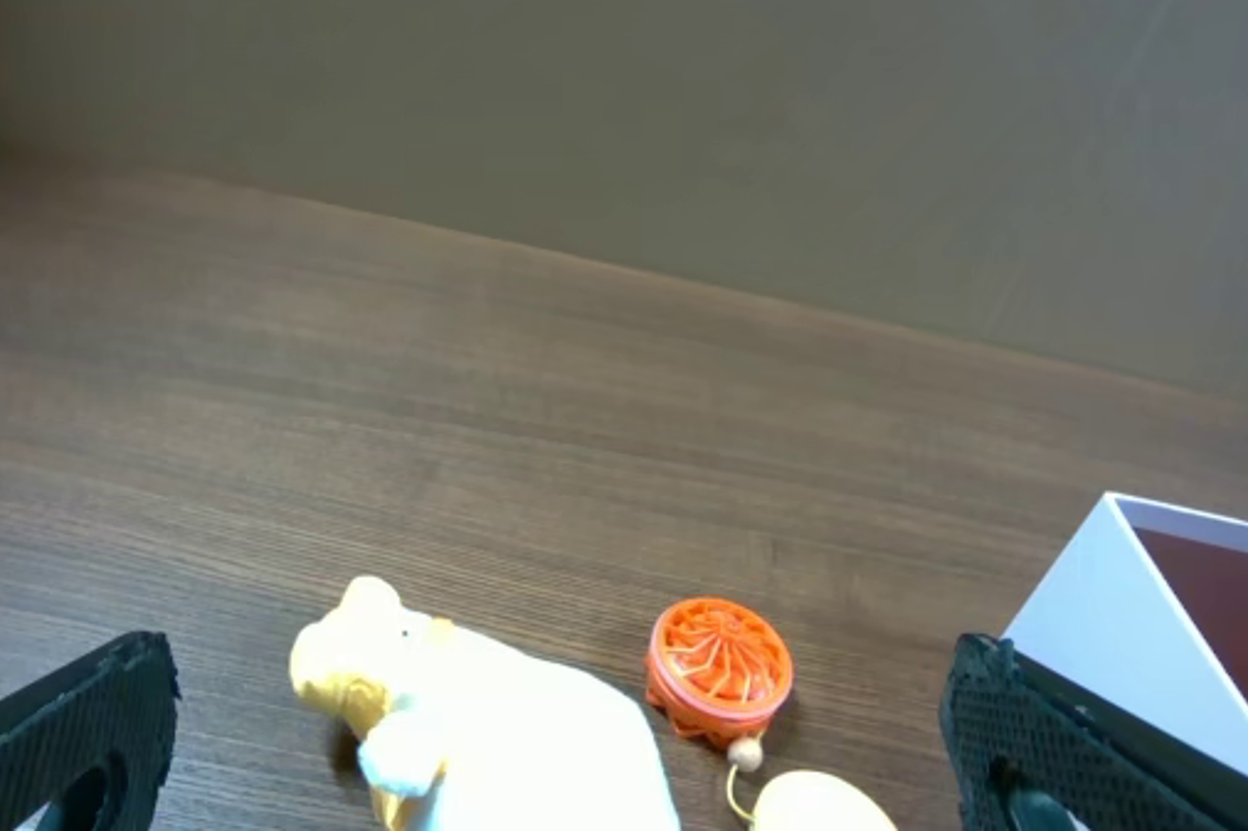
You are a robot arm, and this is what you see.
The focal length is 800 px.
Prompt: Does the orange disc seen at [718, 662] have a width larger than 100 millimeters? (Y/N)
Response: N.

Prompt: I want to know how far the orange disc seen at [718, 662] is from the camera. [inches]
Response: About 11.3 inches from the camera.

